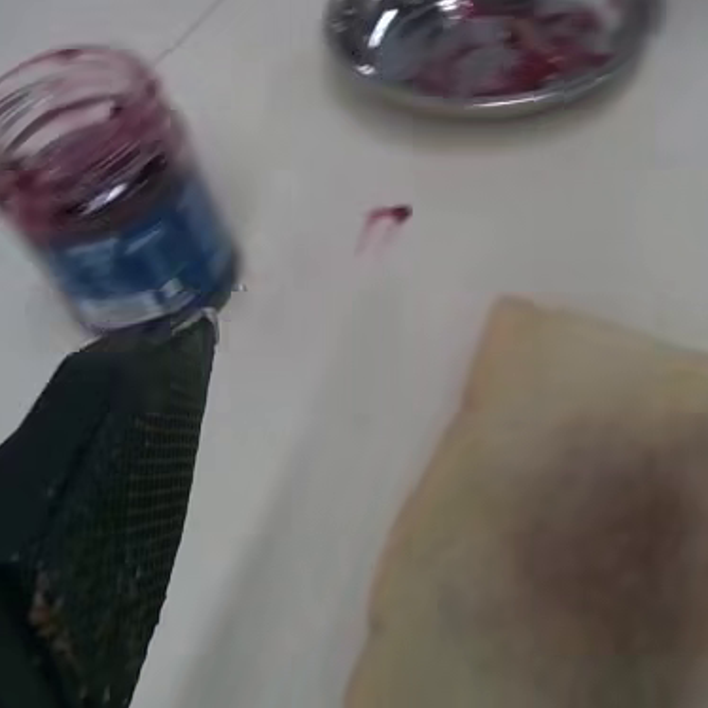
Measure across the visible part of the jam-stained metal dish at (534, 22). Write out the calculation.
Physical size ≈ 13.6 cm
Opposite edges: (326, 22), (655, 22)
Apparent size = 655 - 326 = 329 px
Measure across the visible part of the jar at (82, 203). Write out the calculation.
Physical size ≈ 5.0 cm
Opposite edges: (21, 232), (191, 152)
Apparent size = sqrt((191 - 21)^2 + (232 - 152)^2) = 188 px
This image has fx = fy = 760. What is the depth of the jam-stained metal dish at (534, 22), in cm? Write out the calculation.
Distance = focal length * physical size / apparent size = 760 * 13.6 / 329 = 31.4 cm
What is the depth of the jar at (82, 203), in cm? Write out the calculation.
Distance = focal length * physical size / apparent size = 760 * 5.0 / 188 = 20.2 cm
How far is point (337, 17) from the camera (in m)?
0.325
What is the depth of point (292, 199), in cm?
28.6
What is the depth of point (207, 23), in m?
0.384
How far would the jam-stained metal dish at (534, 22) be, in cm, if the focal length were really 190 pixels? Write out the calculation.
Distance = focal length * physical size / apparent size = 190 * 13.6 / 329 = 7.9 cm
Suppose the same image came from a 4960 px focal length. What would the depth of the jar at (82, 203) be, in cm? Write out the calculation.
Distance = focal length * physical size / apparent size = 4960 * 5.0 / 188 = 131.9 cm
